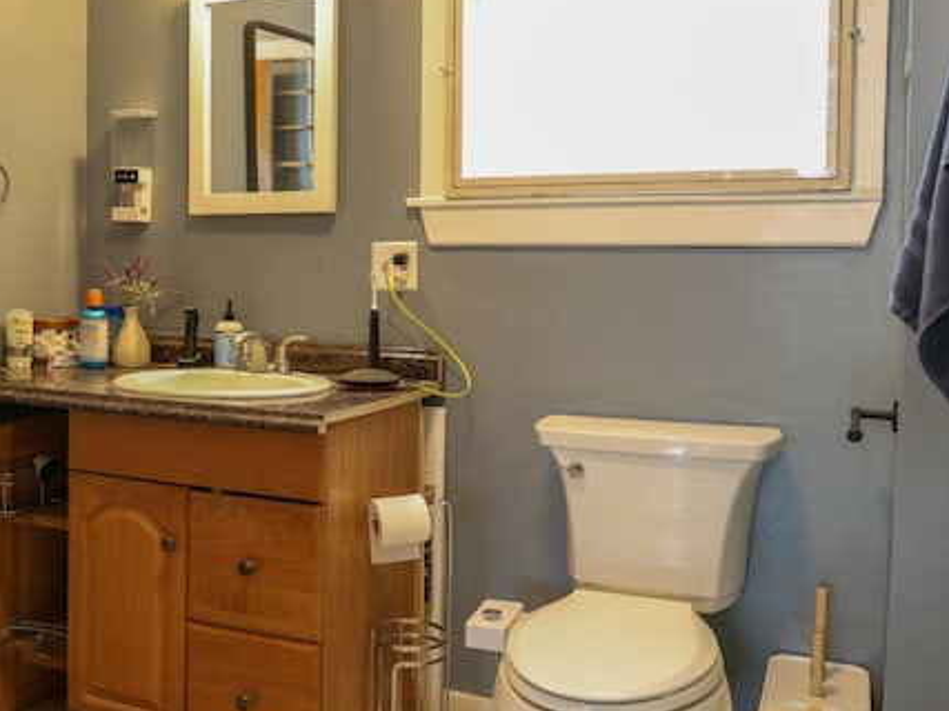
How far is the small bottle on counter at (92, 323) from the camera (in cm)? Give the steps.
Endpoints: (94, 287), (94, 369)
True size ≈ 20.5 cm
Size in pixels = 369 - 287 = 82 px
Focal length ≈ 990 px
Distance = focal length × true size / size in pixels = 990 × 20.5 / 82 = 247.5 cm
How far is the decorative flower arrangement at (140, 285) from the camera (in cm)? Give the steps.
Endpoints: (108, 263), (150, 313)
True size ≈ 17.8 cm
Size in pixels = √((150 - 108)² + (313 - 263)²) = 65 px
Distance = focal length × true size / size in pixels = 990 × 17.8 / 65 = 271.1 cm
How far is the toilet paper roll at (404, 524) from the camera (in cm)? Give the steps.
Endpoints: (400, 495), (400, 563)
True size ≈ 13.2 cm
Size in pixels = 563 - 495 = 68 px
Distance = focal length × true size / size in pixels = 990 × 13.2 / 68 = 192.2 cm
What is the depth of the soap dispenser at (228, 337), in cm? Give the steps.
Endpoints: (232, 300), (220, 367)
True size ≈ 16.8 cm
Size in pixels = √((232 - 220)² + (367 - 300)²) = 68 px
Distance = focal length × true size / size in pixels = 990 × 16.8 / 68 = 244.6 cm
